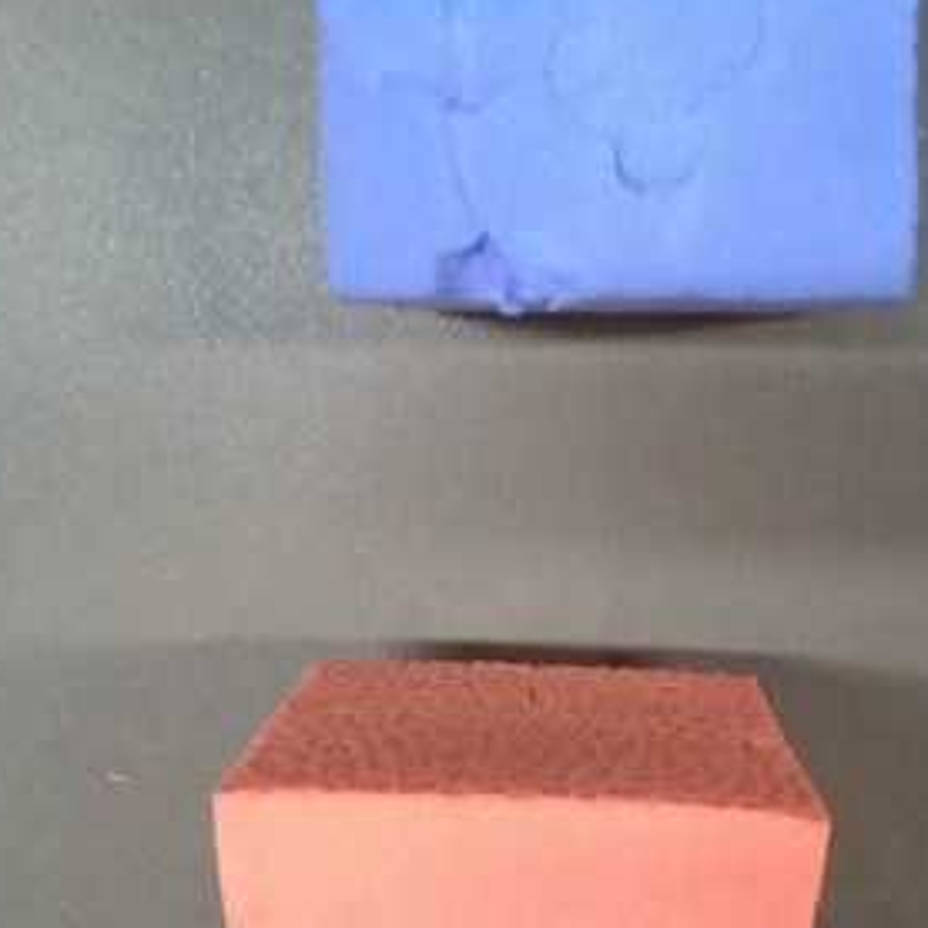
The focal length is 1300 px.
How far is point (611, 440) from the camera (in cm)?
19.4
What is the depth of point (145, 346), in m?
0.194
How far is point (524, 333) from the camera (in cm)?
19.2
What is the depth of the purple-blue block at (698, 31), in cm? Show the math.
True span ≈ 5.9 cm
Edge pixels: (323, 31), (916, 31)
Span in pixels = 916 - 323 = 593 px
Depth = focal length × true span / span in pixels = 1300 × 5.9 / 593 = 12.9 cm
